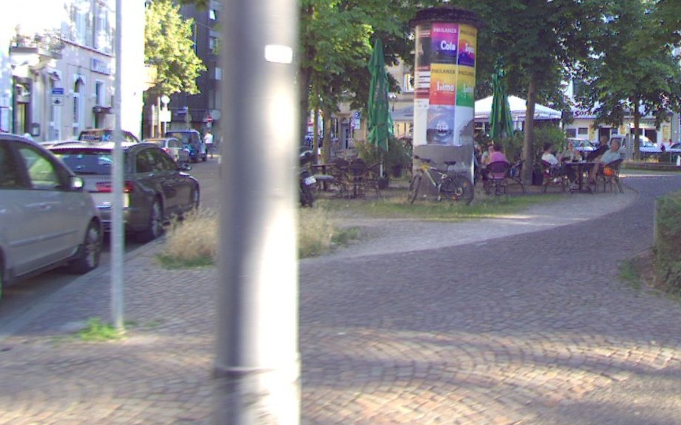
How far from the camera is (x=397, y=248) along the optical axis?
9.07 meters

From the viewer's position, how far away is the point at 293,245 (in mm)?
8965

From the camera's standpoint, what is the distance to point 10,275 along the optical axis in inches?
263

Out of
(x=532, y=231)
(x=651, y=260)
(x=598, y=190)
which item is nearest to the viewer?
(x=651, y=260)

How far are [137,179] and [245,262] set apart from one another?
3185mm

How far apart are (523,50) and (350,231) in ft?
30.7

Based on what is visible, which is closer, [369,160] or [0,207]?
[0,207]

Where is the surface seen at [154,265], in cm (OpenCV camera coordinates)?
(-197, 54, 836)

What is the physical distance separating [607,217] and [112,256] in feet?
24.6

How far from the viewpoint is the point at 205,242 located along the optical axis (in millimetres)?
8719

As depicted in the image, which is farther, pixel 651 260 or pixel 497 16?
pixel 497 16

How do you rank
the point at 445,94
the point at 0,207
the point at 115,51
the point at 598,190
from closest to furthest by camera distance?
1. the point at 0,207
2. the point at 445,94
3. the point at 598,190
4. the point at 115,51

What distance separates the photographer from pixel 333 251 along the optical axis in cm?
891

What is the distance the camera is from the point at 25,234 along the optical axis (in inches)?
270

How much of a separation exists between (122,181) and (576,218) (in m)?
6.96

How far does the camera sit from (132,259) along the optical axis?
29.3ft

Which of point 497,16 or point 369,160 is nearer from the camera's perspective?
point 497,16

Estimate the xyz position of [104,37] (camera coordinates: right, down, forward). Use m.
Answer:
(-12.27, -8.99, 40.02)

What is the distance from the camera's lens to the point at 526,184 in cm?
1944

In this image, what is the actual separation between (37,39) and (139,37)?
16.2 m

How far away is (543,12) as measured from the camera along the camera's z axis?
17902 millimetres

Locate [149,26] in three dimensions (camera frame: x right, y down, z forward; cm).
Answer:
(-1328, -1262, 5267)

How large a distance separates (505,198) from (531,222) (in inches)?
156
